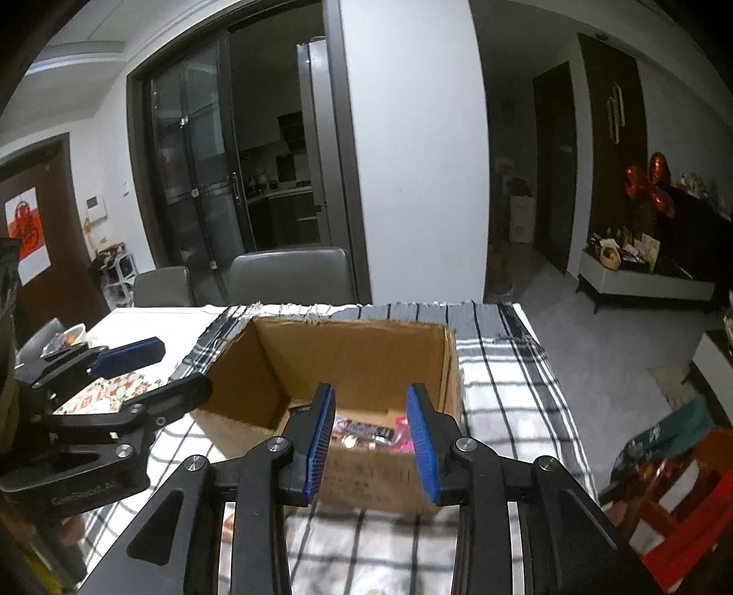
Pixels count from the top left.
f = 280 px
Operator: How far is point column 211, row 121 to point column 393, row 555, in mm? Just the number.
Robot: 1912
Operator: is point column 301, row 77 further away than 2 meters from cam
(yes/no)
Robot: No
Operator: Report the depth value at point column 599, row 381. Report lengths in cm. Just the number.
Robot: 116.3
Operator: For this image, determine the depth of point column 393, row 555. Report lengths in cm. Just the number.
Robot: 20.5
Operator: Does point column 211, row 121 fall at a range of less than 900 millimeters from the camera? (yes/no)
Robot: No
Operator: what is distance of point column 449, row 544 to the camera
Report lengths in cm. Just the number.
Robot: 20.6
